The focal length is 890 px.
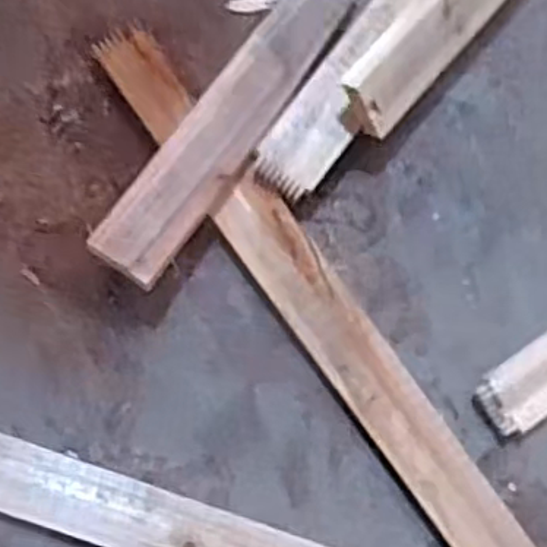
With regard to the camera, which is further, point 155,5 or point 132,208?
point 155,5

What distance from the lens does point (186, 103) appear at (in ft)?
1.765

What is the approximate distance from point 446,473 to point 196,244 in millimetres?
199

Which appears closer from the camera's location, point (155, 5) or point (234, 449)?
point (234, 449)

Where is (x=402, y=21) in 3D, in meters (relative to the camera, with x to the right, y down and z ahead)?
(0.074, -0.141, 0.510)

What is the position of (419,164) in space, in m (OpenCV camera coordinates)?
(0.090, -0.066, 0.550)

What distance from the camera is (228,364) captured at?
0.522 metres

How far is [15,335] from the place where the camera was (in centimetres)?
51.9

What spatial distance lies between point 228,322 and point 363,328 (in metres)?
0.080

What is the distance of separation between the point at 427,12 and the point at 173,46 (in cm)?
15.3

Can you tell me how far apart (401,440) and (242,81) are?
22.7cm

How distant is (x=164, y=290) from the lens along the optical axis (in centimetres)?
52.7

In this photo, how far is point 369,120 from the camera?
1.669 ft

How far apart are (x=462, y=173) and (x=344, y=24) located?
4.51 inches

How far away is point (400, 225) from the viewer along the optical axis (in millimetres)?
542

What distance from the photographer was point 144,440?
508 mm

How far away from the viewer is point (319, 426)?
1.705ft

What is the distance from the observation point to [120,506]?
0.488 metres

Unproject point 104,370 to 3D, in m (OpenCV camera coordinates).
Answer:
(-0.096, 0.057, 0.519)

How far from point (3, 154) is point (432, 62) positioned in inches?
10.04
